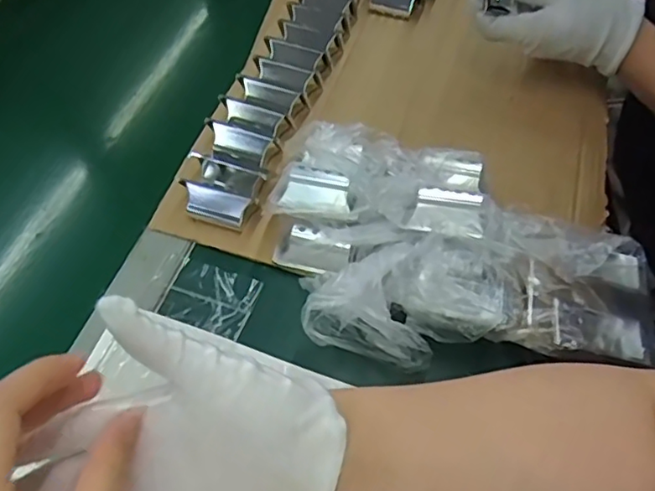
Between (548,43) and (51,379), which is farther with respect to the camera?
(548,43)

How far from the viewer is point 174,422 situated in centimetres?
27.5

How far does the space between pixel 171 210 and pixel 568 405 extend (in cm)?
31.8

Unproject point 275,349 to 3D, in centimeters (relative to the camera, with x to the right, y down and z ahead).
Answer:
(-3.6, 7.3, 41.2)

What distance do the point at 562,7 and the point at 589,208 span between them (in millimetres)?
180

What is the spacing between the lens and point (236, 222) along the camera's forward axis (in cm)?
46.1

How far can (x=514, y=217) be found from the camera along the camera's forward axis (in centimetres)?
44.2

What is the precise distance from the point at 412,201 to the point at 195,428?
229 mm

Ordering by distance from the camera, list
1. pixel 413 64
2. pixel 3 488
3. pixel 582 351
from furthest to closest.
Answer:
pixel 413 64 > pixel 582 351 > pixel 3 488

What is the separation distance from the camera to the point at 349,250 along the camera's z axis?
430mm

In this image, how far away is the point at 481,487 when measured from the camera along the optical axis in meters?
0.317

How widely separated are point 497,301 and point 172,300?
0.231 metres

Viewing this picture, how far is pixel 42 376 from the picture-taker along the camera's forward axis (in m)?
0.241

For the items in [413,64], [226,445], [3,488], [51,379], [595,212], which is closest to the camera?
[3,488]

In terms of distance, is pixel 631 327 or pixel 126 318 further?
pixel 631 327

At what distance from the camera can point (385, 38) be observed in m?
0.635

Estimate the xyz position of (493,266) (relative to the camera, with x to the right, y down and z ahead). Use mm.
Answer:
(118, 15, 422)

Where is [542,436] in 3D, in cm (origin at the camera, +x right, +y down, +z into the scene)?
(11.5, 10.3, 31.9)

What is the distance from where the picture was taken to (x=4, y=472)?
0.213 meters

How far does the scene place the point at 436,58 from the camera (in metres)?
0.623

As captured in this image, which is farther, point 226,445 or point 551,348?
point 551,348

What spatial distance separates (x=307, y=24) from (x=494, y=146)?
0.747 ft

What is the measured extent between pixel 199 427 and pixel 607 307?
29.6 cm
